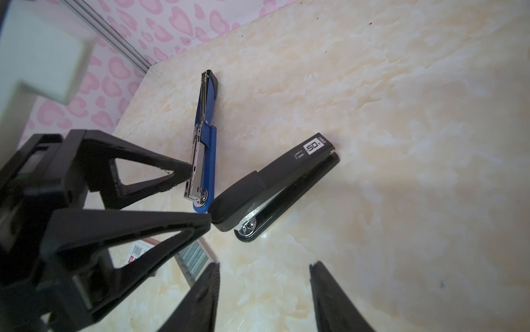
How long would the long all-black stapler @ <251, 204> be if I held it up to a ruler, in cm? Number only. 13.9
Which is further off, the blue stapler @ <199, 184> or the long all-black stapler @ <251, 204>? blue stapler
